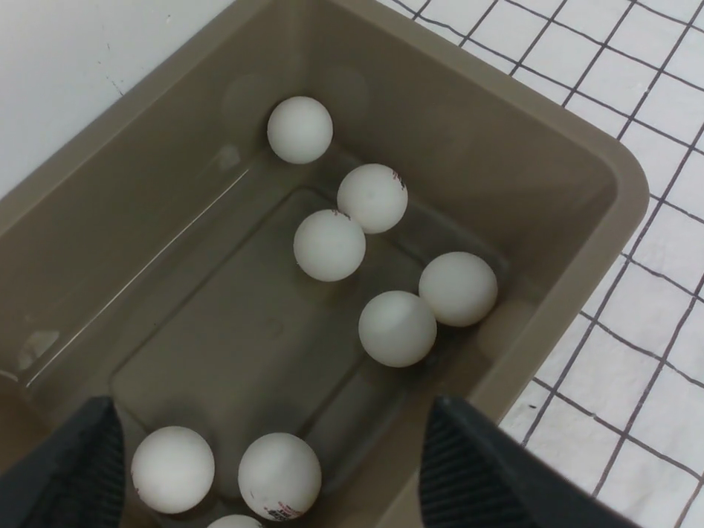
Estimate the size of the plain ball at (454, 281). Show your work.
True size ≈ 4.1 cm
Edges: (438, 257), (481, 319)
Size in the image = √((481 - 438)² + (319 - 257)²) = 75 px
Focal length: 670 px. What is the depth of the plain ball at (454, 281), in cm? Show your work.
Depth = focal length · true size / size in the image = 670 · 4.1 / 75 = 36.6 cm
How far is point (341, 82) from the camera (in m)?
0.412
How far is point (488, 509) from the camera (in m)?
0.089
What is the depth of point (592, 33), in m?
0.485
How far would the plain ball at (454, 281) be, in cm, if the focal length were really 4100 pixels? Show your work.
Depth = focal length · true size / size in the image = 4100 · 4.1 / 75 = 224.1 cm
